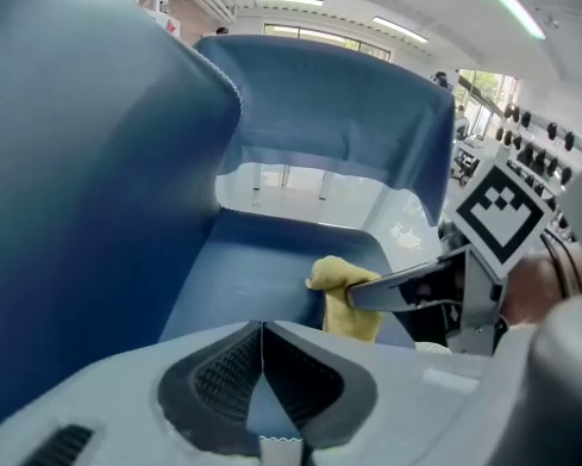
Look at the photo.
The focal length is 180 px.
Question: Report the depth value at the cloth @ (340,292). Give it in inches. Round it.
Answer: 8 inches

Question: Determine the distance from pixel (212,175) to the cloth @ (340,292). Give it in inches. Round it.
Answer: 11 inches

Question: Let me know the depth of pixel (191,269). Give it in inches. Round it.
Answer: 10 inches

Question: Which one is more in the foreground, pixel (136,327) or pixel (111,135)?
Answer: pixel (111,135)

